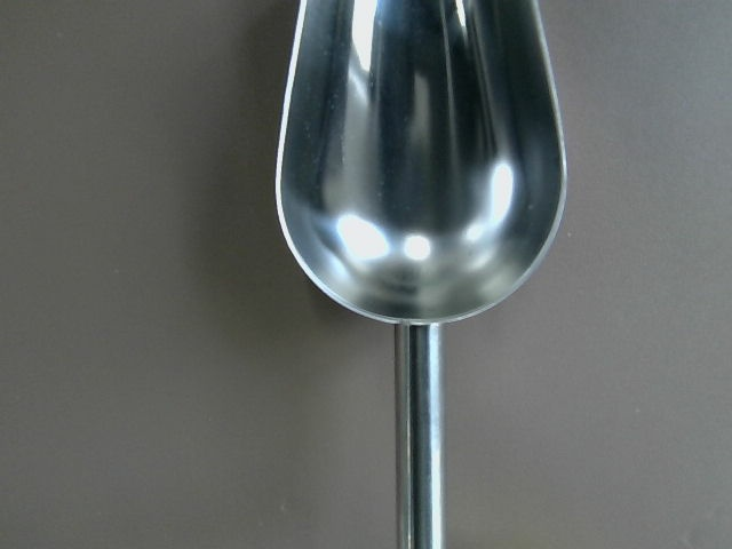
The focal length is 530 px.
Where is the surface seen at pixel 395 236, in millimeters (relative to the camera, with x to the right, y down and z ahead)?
(10, -14, 197)

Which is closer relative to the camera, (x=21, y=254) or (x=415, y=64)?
(x=415, y=64)

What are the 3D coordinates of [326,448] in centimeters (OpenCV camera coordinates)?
(-1.8, 8.0, 23.9)

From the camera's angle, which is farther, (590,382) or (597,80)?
(590,382)

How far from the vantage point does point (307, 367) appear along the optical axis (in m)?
0.231

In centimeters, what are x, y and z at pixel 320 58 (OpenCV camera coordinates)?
(-1.7, -7.8, 19.3)

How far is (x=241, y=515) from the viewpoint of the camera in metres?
0.250

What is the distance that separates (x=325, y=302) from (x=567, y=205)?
0.105 metres

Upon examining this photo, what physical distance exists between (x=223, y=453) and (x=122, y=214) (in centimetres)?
11.6

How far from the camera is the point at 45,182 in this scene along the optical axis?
0.225 meters

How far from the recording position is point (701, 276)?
20.8cm

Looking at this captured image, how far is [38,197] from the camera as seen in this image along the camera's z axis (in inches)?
8.93

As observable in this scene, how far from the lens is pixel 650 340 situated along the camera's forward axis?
0.705 feet

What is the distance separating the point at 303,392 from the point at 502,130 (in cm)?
13.7

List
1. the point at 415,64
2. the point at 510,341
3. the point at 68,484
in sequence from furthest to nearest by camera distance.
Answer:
the point at 68,484 → the point at 510,341 → the point at 415,64

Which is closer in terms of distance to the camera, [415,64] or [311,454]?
[415,64]

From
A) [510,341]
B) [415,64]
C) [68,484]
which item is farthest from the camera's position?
[68,484]

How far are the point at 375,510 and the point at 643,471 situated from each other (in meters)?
0.118

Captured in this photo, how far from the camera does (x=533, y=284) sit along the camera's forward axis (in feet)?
0.704

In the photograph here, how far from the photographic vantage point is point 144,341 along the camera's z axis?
23.6 centimetres

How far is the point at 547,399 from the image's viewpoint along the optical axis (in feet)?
0.736

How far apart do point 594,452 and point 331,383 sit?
117 millimetres

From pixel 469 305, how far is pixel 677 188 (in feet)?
0.309
